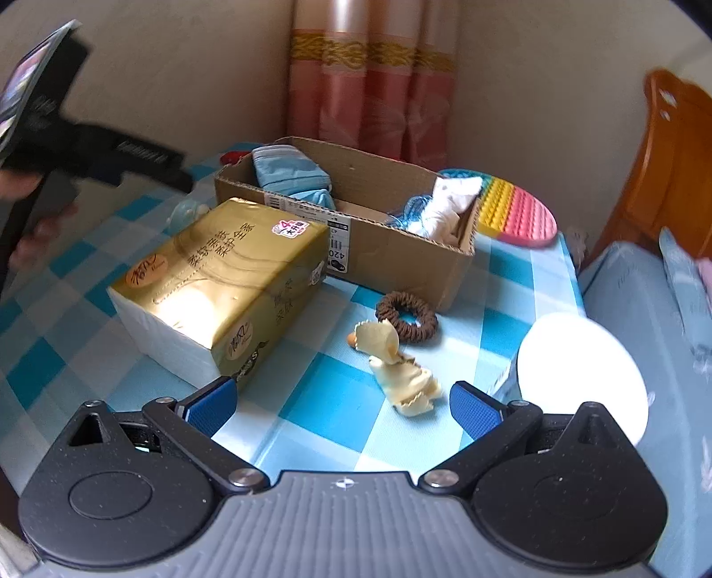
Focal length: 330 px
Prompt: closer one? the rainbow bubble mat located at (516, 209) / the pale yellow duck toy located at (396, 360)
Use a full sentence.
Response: The rainbow bubble mat located at (516, 209) and the pale yellow duck toy located at (396, 360) differ in depth, and the closer of them is the pale yellow duck toy.

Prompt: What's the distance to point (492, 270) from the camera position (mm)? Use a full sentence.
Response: From the viewpoint of this photo, point (492, 270) is 327 millimetres away.

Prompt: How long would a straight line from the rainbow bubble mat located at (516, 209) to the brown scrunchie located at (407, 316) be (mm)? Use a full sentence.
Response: Between the rainbow bubble mat located at (516, 209) and the brown scrunchie located at (407, 316), the distance is 299 millimetres.

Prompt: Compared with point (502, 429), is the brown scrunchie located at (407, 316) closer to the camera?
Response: no

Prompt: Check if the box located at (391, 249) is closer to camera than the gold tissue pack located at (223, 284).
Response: no

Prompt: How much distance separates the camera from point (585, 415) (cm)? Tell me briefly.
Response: From the lens, point (585, 415) is about 7.2 centimetres away.

